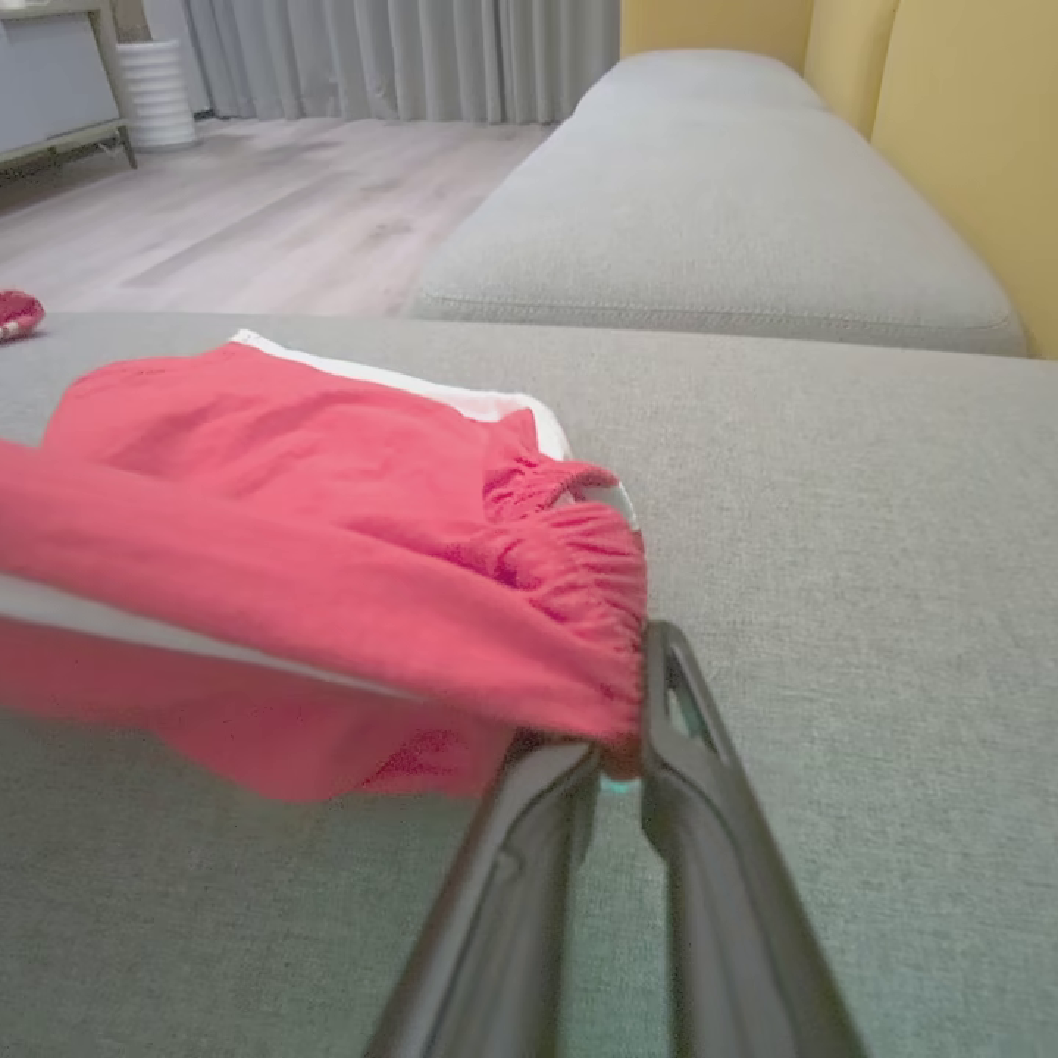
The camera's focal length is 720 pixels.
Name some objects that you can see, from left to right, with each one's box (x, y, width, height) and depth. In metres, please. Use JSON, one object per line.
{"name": "white ribbed vase", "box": [116, 40, 81, 111], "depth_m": 2.649}
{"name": "grey curtain", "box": [188, 0, 431, 123], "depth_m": 3.221}

